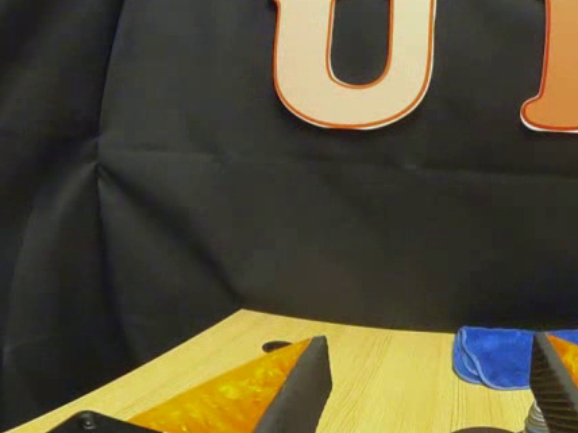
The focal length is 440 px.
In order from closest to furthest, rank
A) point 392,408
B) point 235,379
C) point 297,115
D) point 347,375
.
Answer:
1. point 235,379
2. point 392,408
3. point 347,375
4. point 297,115

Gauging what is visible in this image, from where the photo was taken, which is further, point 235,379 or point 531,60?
point 531,60

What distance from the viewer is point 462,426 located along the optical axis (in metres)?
0.39

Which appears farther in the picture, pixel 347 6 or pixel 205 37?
pixel 205 37

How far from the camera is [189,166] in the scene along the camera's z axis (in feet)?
2.44

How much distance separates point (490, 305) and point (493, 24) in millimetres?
483

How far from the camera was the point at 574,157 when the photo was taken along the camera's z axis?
497 millimetres

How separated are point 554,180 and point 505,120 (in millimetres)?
121

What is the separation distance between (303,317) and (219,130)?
0.38m

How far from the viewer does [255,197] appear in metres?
0.71

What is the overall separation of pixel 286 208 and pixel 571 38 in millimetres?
523

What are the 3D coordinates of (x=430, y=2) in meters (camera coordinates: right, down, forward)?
(0.189, -0.356, 0.532)

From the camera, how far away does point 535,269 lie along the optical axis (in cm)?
55.9

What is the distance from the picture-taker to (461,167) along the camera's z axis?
56.4cm

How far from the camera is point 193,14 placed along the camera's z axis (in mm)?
704

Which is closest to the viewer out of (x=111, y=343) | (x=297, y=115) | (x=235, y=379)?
(x=235, y=379)

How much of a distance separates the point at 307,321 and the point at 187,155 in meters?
0.38

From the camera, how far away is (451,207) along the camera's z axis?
22.97 inches

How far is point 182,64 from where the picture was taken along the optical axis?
723mm

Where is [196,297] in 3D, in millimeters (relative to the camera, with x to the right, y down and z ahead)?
(-183, 175, 804)

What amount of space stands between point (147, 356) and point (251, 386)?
2.859 feet

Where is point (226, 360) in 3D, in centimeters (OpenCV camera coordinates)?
(-10.2, 23.4, 59.3)

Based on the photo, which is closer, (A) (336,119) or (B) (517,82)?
(B) (517,82)
